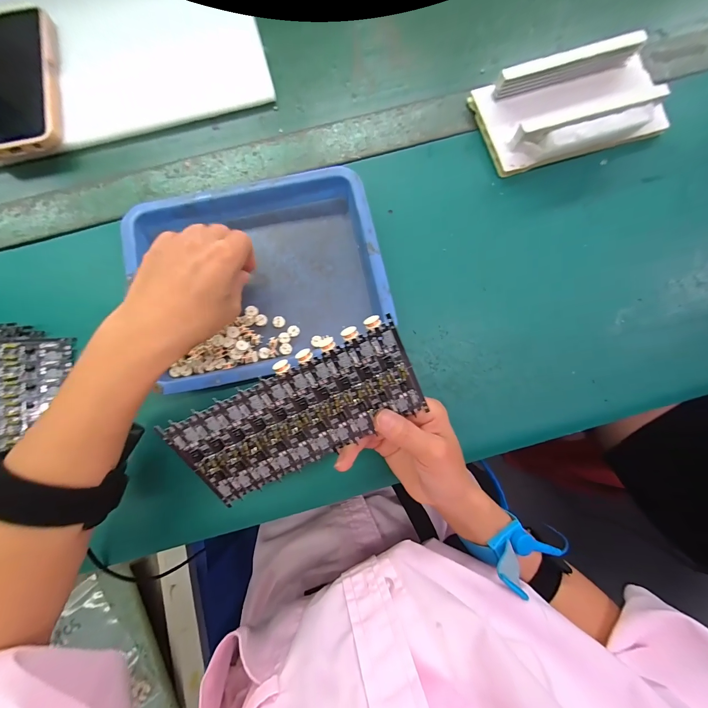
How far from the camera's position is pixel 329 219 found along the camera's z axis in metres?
0.304

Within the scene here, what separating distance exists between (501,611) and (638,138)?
0.449 m

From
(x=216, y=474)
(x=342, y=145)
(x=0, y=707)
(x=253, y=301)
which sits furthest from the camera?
(x=342, y=145)

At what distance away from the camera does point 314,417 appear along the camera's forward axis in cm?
21.2

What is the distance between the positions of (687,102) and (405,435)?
17.26 inches

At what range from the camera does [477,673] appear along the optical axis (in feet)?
0.553

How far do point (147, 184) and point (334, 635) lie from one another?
40.8cm

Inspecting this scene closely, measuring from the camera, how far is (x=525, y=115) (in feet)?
1.002

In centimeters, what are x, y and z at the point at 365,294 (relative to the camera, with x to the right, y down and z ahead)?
(1.1, -5.5, 28.9)

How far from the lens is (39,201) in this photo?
0.308 metres

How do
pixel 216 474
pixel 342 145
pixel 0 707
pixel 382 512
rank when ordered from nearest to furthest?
1. pixel 0 707
2. pixel 216 474
3. pixel 342 145
4. pixel 382 512

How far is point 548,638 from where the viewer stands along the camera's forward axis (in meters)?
0.186

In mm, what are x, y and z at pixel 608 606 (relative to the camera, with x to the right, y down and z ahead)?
(205, 204, 251)

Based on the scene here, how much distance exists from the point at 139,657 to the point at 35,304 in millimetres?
452

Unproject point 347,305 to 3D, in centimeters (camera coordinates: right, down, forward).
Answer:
(-0.6, -4.5, 28.9)

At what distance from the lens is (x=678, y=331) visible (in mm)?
293

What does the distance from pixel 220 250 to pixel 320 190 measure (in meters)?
0.143

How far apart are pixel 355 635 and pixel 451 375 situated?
0.199 meters

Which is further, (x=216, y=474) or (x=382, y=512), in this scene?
(x=382, y=512)

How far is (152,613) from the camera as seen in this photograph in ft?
1.395

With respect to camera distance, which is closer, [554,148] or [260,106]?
[554,148]

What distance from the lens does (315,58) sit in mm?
350

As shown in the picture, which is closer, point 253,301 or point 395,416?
point 395,416
